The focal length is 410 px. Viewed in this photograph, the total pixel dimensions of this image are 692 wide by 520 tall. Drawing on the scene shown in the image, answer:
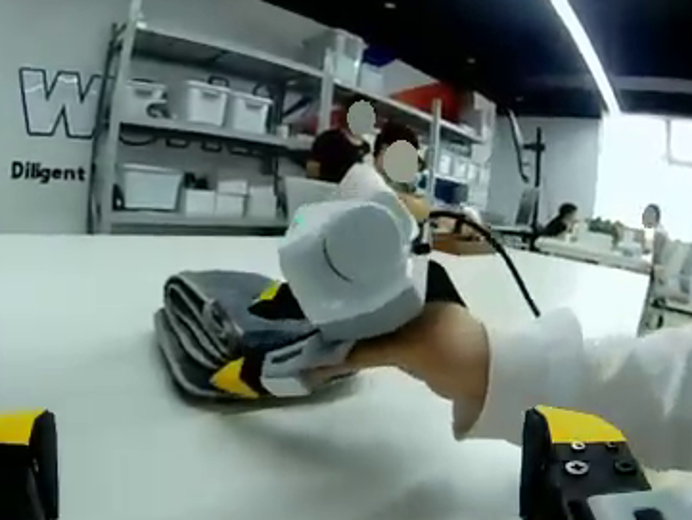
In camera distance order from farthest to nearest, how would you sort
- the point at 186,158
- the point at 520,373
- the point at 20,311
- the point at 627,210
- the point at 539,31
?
the point at 627,210 → the point at 539,31 → the point at 186,158 → the point at 20,311 → the point at 520,373

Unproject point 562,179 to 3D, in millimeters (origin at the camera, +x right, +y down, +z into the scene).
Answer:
(3392, -1167, 5552)

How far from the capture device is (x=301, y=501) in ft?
0.702

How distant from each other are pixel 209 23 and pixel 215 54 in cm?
59.7

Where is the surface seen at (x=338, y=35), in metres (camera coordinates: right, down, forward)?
(-0.011, -1.805, 2.933)

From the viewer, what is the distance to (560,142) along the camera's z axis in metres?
5.560

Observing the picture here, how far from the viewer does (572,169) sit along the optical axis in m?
5.441

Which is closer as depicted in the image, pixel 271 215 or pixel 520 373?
pixel 520 373

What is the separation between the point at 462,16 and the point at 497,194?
3241 mm

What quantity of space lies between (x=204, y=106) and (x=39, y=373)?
2238 millimetres

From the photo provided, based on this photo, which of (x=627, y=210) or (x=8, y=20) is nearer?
(x=8, y=20)

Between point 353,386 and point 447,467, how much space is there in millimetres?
142

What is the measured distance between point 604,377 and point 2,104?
2946mm

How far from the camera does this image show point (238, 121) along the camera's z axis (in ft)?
7.910

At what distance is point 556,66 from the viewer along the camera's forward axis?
163.73 inches

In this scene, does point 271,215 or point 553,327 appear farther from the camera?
point 271,215

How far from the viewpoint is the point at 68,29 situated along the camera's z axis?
1931 millimetres

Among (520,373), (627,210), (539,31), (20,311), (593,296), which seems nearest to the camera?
(520,373)

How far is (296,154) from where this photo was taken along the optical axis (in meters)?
3.519

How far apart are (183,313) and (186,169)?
2.772 metres

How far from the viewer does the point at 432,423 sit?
327 mm

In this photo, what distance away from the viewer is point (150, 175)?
2.291 meters

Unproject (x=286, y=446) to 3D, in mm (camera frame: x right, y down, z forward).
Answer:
(-39, 135, 270)
